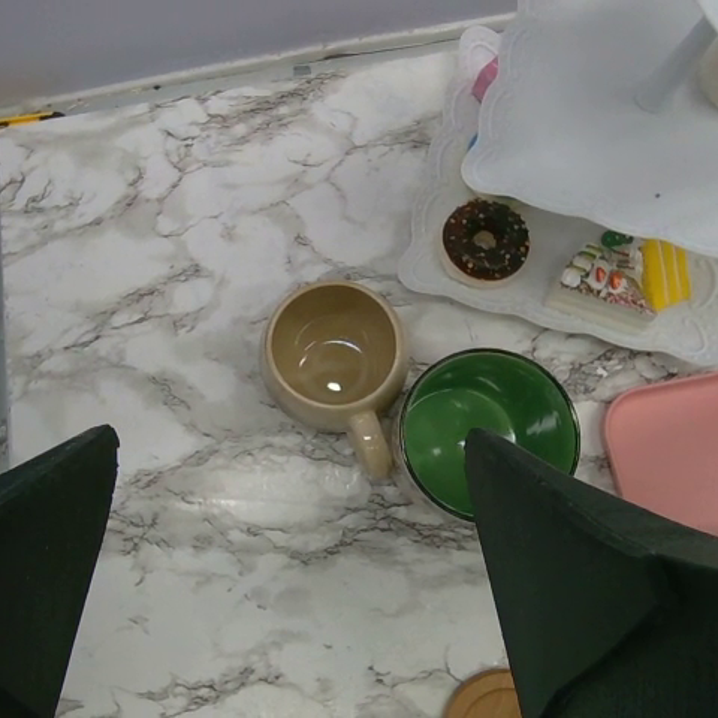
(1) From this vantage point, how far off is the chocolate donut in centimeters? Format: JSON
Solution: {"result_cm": 45.1}
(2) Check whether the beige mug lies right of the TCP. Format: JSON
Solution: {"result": true}
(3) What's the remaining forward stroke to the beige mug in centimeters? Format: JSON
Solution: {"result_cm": 21.7}
